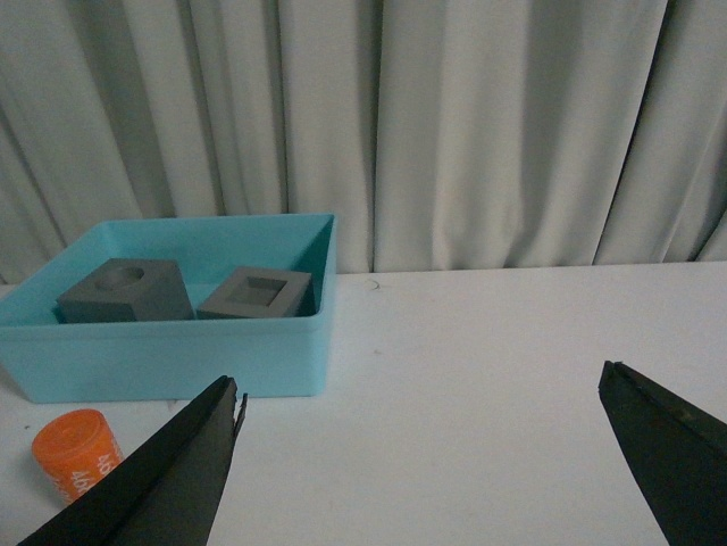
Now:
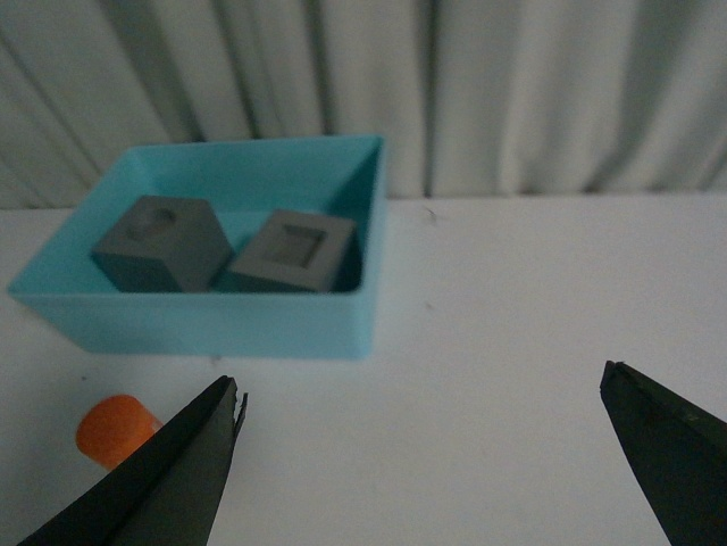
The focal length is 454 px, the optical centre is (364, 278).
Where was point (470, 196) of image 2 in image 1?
[409, 270]
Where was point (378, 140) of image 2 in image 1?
[331, 216]
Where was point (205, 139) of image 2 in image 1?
[175, 216]
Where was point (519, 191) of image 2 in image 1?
[450, 266]
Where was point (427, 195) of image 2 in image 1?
[372, 270]
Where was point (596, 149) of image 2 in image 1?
[508, 230]
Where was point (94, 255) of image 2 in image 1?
[58, 305]
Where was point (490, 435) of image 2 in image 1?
[439, 452]
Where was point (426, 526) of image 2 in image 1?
[384, 534]
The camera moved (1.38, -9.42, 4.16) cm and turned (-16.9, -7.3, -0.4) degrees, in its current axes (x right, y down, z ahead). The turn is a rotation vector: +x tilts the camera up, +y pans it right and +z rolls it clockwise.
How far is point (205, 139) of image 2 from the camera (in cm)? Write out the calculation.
Match in image 1: (175, 216)
Lens distortion: small
Without the rotation = (175, 216) rotated by (16.9, 7.3, 0.4) degrees = (228, 74)
Parallax in y = 74 - 139 = -65 px
Pixels from centre = 74 - 278 = -204 px
Depth = (focal length * move down - pixels from centre * move ahead) / parallax = (454 * (-9.42) - (-204) * 4.16) / (-65) = (-4276.68 - (-848.64)) / (-65) = -3428.04 / (-65) = 52.7 cm
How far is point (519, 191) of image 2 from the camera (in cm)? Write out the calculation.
Match in image 1: (450, 266)
Lens distortion: small
Without the rotation = (450, 266) rotated by (16.9, 7.3, 0.4) degrees = (519, 125)
Parallax in y = 125 - 191 = -66 px
Pixels from centre = 125 - 278 = -153 px
Depth = (focal length * move down - pixels from centre * move ahead) / parallax = (454 * (-9.42) - (-153) * 4.16) / (-66) = (-4276.68 - (-636.48)) / (-66) = -3640.2 / (-66) = 55.2 cm
